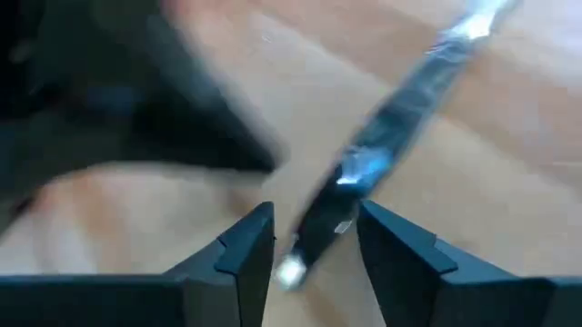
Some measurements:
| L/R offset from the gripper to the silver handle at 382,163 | 1.0 inches to the right |
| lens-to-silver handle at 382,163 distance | 4.5 inches |
